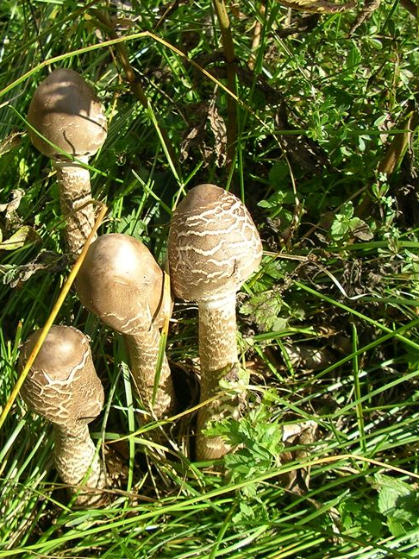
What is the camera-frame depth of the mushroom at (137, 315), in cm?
50.7
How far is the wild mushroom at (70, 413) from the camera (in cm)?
46.7
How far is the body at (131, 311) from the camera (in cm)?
50.7
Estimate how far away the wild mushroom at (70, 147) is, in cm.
57.7
